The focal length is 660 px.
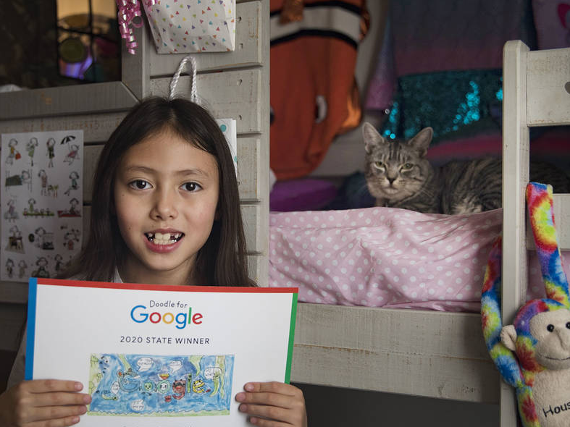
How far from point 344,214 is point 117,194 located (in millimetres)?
565

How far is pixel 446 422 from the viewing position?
6.61ft

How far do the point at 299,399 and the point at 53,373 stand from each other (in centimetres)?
34

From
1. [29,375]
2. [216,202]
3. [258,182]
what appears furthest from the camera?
[258,182]

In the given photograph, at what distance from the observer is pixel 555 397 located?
41.1 inches

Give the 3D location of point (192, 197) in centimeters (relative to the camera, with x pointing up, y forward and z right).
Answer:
(2, 99, -14)

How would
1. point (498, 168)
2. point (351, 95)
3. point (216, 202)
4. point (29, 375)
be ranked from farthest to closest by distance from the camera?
point (351, 95) > point (498, 168) > point (216, 202) > point (29, 375)

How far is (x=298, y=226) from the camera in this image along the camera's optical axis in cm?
141

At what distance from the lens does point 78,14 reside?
252 cm

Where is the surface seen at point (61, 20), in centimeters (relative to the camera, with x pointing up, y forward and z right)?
(73, 247, -84)

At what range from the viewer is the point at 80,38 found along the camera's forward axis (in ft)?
8.25

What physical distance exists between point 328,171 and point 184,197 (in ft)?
4.50

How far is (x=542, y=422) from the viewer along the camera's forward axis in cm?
105

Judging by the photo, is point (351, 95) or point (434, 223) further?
point (351, 95)

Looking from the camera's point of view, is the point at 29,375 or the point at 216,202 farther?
the point at 216,202

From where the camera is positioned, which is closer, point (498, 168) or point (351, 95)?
point (498, 168)

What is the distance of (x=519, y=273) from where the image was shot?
112 centimetres

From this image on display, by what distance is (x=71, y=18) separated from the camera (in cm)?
250

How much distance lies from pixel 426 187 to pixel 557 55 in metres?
0.82

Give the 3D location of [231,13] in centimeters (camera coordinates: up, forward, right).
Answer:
(37, 122, -10)

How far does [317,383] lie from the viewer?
128 cm

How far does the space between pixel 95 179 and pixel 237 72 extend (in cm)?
36

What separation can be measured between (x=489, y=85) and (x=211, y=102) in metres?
0.99
